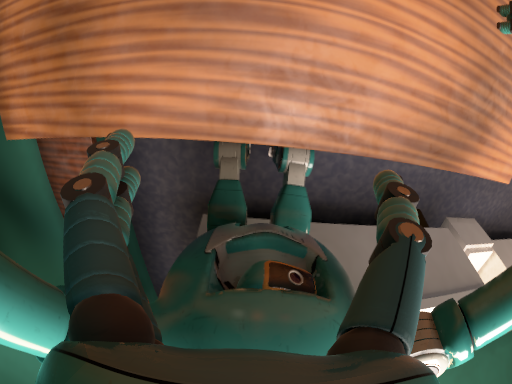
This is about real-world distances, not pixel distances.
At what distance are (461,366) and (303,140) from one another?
345.3cm

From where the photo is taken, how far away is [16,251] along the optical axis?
48.5cm

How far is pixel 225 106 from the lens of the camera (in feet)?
1.11

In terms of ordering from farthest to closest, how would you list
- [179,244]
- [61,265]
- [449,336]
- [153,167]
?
[179,244] → [153,167] → [61,265] → [449,336]

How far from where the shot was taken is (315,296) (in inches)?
11.40

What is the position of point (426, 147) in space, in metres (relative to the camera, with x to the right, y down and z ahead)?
(0.300, -0.078, 0.359)

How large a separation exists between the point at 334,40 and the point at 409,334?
34.1 centimetres

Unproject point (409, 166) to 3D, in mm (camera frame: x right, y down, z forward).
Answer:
(881, -146, 1227)

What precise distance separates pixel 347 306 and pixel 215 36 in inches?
16.05

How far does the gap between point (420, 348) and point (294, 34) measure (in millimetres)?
450

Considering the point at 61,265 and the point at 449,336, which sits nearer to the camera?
the point at 449,336

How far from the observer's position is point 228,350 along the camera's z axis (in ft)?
0.12

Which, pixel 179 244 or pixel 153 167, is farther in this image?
pixel 179 244

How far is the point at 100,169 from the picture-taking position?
0.08 meters

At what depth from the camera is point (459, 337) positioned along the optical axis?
205 mm

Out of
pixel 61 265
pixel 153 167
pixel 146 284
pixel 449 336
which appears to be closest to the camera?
pixel 449 336

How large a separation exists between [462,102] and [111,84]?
1.917 feet

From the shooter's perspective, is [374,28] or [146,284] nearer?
[374,28]

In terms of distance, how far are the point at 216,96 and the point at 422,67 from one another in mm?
319

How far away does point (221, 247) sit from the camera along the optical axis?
1.282 ft

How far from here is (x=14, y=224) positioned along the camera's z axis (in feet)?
1.59

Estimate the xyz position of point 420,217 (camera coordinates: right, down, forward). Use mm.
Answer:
(1054, 163, 1338)

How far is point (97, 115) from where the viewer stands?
0.34 metres
